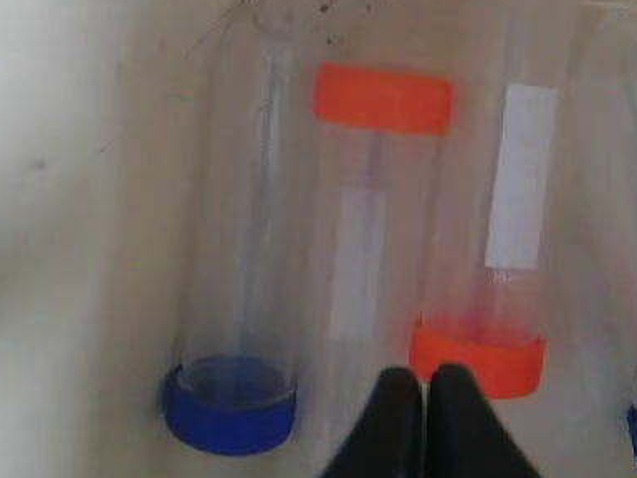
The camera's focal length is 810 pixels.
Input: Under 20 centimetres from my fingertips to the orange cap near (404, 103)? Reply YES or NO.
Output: YES
